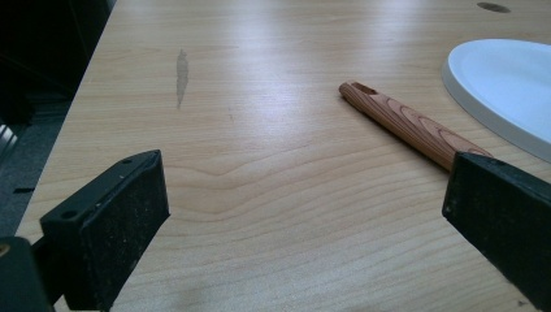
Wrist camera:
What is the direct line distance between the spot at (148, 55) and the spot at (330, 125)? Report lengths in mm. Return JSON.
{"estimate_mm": 174}
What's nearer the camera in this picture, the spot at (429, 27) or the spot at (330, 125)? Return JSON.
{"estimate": "spot at (330, 125)"}
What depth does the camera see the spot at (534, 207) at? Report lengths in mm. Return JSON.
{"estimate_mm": 63}
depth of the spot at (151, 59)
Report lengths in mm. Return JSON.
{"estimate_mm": 245}
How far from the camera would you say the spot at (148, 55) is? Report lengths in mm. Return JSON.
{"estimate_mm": 250}
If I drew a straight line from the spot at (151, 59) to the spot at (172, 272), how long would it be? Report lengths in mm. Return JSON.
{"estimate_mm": 195}
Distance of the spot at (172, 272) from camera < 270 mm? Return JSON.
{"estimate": true}
